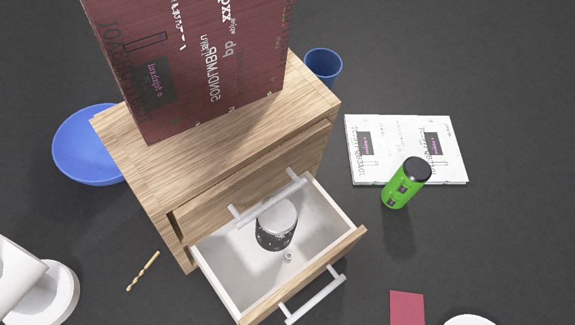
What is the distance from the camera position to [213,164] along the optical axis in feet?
1.526

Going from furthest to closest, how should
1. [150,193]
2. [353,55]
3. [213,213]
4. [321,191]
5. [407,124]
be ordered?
[353,55] > [407,124] > [321,191] > [213,213] > [150,193]

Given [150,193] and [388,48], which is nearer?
[150,193]

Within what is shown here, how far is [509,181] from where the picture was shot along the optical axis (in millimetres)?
843

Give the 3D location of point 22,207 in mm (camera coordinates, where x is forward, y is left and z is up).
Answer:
(713, 493, -84)

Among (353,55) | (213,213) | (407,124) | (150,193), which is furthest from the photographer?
(353,55)

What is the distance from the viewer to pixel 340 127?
0.869 meters

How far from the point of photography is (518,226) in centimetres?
79.3

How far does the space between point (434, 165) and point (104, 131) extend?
651 mm

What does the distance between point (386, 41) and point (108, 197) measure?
30.34 inches

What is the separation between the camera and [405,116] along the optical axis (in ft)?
2.902

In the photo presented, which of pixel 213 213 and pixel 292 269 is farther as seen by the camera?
pixel 292 269

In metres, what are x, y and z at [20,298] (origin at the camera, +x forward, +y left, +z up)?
(0.519, 0.361, -0.184)

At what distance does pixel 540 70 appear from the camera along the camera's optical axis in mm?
1020

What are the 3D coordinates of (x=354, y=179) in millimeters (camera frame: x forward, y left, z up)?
(794, -138, -34)

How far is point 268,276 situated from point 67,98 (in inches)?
22.94

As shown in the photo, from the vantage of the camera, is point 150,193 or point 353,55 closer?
point 150,193

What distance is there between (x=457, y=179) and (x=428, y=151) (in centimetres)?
8.5

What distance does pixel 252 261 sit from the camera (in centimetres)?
68.8

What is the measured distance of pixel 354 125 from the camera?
0.859m

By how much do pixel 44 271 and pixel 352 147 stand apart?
593 mm

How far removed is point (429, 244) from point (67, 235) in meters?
0.682

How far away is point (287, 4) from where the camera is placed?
40.1 cm
